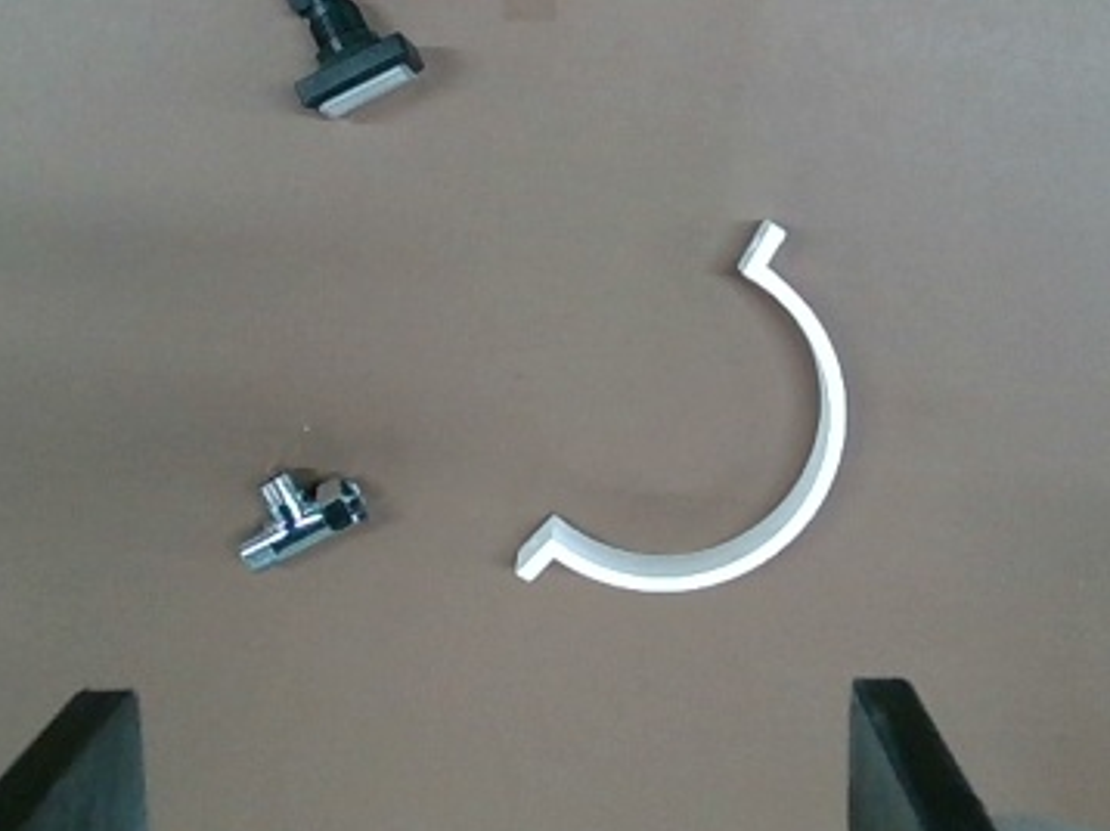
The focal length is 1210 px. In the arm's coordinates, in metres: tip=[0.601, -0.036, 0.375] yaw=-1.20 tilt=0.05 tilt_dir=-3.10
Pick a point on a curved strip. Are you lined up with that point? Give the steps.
Curved strip: pixel (556, 541)
Where the gripper would land: (567, 286)
Error right in the picture ≈ -0.007 m
Error up in the picture ≈ -0.113 m
Picture right, in the arm's axes = (cos(yaw), sin(yaw)) = (cos(-1.20), sin(-1.20)) = (0.362, -0.932)
Picture up, in the arm's axes = (-sin(yaw), cos(yaw)) = (0.932, 0.362)
Move = error right × picture right + error up × picture up = -0.007 × (0.362, -0.932) + (-0.113) × (0.932, 0.362) = (-0.108, -0.034) m
Goal = tip + move = (0.601, -0.036) + (-0.108, -0.034) = (0.493, -0.070) m
Length of the move = √((-0.108)² + (-0.034)²) = 0.113 m
Lined up (within 0.02 m)? 0.113 ≥ 0.02, so no
